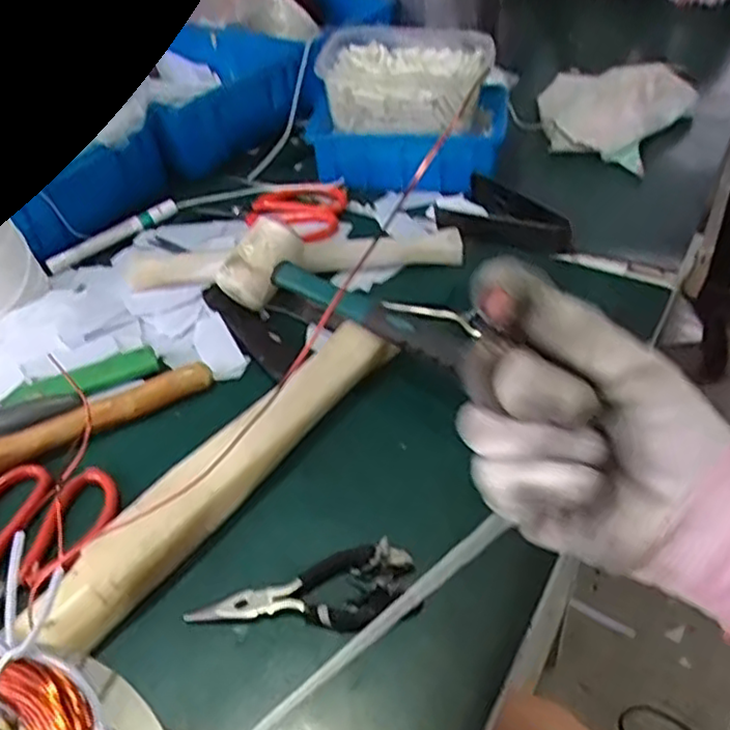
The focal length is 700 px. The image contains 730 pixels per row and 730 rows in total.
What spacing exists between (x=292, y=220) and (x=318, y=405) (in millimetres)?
257

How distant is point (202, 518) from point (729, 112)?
25.30 inches

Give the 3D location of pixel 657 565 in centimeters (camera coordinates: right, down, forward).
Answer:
(10.3, 7.1, 24.8)

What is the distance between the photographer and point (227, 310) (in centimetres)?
58.7

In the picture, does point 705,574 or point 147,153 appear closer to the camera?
point 705,574

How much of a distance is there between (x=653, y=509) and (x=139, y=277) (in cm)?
50.6

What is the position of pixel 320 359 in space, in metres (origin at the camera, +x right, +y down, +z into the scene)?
(-0.032, -0.004, 0.508)

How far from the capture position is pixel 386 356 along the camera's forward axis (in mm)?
502

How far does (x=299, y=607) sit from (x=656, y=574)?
21.1 cm

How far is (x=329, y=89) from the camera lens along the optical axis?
66.9 cm

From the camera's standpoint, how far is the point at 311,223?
660 mm

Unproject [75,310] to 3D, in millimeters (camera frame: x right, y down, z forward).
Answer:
(-245, -46, 595)

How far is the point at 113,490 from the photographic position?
467 millimetres

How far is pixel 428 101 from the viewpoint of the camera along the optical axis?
64.7 cm

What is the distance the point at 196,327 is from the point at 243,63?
0.405 meters

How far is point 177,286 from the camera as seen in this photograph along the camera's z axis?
0.615 meters

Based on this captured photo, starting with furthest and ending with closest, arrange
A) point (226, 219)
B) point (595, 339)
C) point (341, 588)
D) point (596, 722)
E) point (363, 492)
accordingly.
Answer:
point (596, 722) → point (226, 219) → point (363, 492) → point (341, 588) → point (595, 339)

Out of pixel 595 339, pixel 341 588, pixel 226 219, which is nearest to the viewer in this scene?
pixel 595 339

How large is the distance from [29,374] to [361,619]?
321 millimetres

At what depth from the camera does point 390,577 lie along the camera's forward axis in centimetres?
40.7

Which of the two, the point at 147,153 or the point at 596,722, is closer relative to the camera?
the point at 147,153

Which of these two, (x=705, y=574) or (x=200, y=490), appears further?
(x=200, y=490)

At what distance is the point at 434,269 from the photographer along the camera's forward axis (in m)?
0.618
